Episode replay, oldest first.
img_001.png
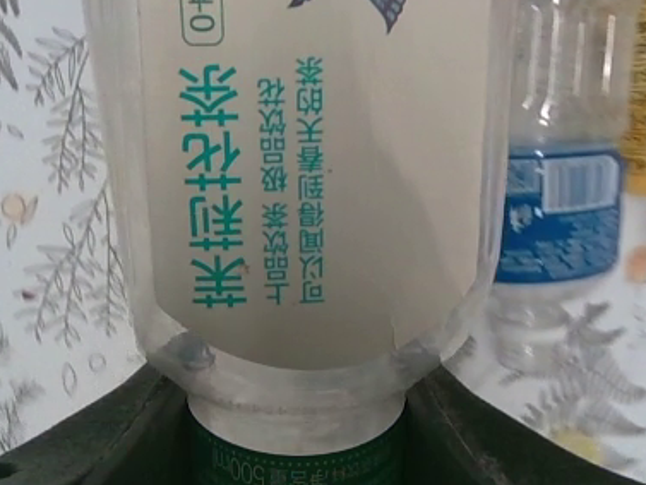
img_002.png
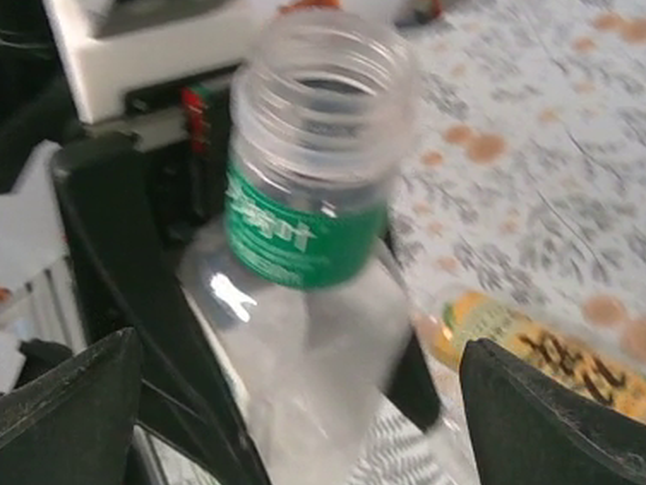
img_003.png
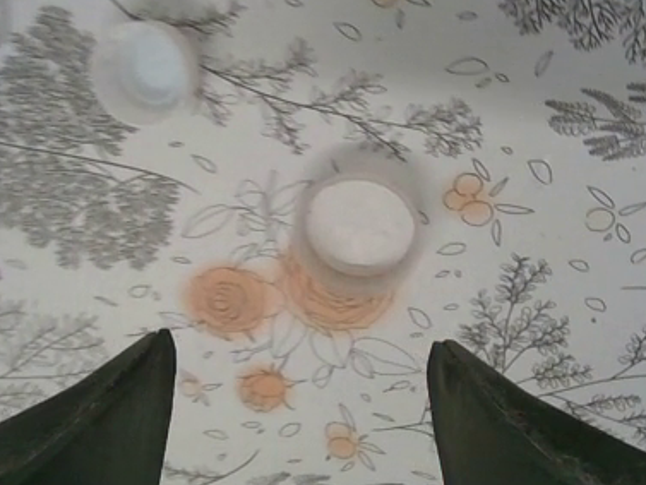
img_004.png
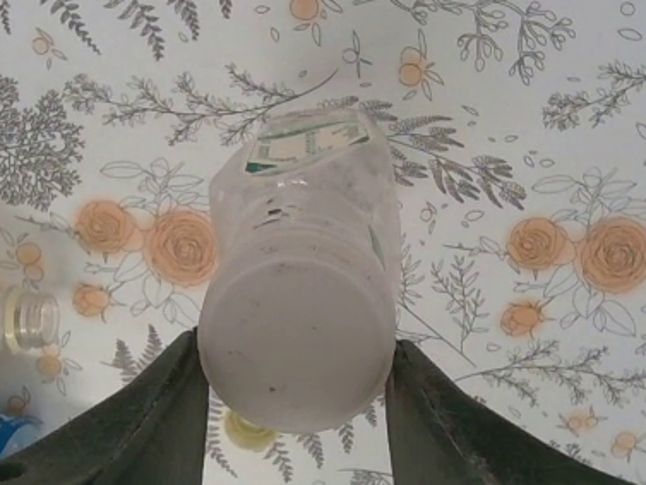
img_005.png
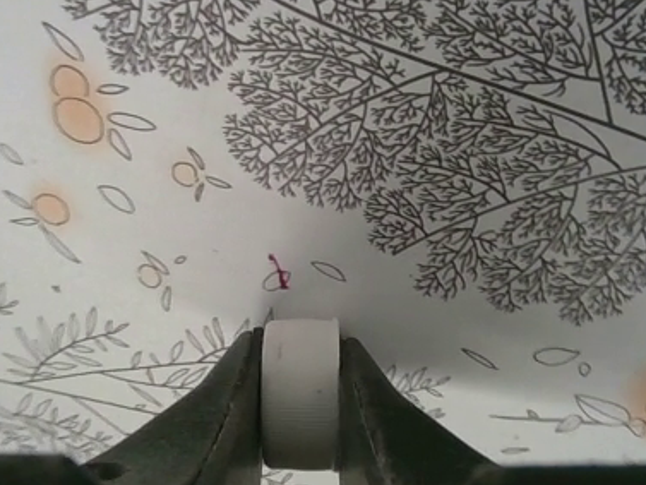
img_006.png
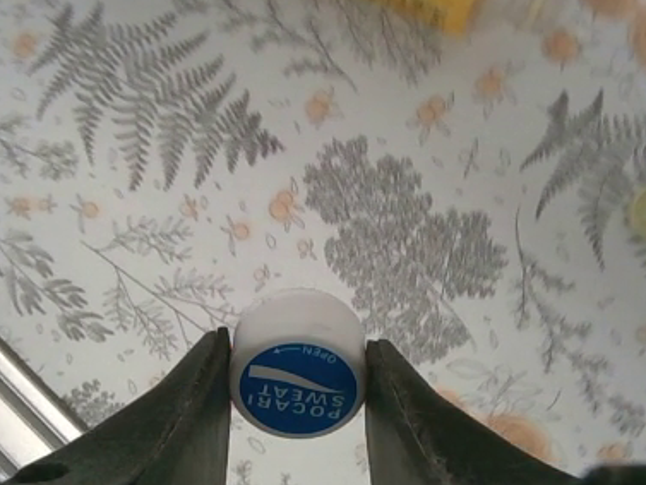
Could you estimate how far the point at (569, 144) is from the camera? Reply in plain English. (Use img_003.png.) The point at (569, 144) has a depth from the camera of 0.201 m.
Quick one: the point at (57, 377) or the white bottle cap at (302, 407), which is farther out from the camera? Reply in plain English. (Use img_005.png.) Comparing the white bottle cap at (302, 407) with the point at (57, 377), the object at greater depth is the point at (57, 377).
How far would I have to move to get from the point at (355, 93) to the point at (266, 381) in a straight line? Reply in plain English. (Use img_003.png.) Going straight from the point at (355, 93) to the point at (266, 381) covers 0.113 m.
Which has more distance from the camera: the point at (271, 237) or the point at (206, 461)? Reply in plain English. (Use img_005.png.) Given the point at (206, 461) and the point at (271, 237), the farther one from the lens is the point at (271, 237).
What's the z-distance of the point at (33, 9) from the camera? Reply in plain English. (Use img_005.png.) Seen from the camera, the point at (33, 9) lies at a depth of 0.128 m.
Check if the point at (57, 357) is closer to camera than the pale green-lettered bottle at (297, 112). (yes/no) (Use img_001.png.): No
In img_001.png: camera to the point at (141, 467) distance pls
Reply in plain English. The distance from the camera to the point at (141, 467) is 0.087 m.
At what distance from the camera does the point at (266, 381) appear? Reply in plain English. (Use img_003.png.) In camera coordinates, the point at (266, 381) has a depth of 0.253 m.
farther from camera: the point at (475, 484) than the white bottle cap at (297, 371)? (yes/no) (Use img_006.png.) No
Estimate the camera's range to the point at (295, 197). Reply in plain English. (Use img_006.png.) The point at (295, 197) has a depth from the camera of 0.376 m.
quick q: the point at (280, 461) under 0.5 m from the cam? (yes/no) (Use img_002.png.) Yes
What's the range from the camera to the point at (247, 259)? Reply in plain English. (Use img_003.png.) Seen from the camera, the point at (247, 259) lies at a depth of 0.234 m.
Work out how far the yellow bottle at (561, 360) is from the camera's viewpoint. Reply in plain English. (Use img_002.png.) The picture puts the yellow bottle at (561, 360) at a depth of 0.448 m.
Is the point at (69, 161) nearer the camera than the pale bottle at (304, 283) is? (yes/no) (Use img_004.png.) No
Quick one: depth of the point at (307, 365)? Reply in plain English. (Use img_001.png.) The point at (307, 365) appears at a camera distance of 0.093 m.
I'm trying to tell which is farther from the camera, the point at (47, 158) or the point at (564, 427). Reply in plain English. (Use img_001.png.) Comparing the point at (564, 427) and the point at (47, 158), the more distant object is the point at (564, 427).
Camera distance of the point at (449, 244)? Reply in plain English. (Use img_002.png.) Measured from the camera, the point at (449, 244) is 0.626 m away.
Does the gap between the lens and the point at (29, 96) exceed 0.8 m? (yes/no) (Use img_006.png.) No
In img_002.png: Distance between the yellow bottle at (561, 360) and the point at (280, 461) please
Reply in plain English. The straight-line distance between the yellow bottle at (561, 360) and the point at (280, 461) is 0.302 m.
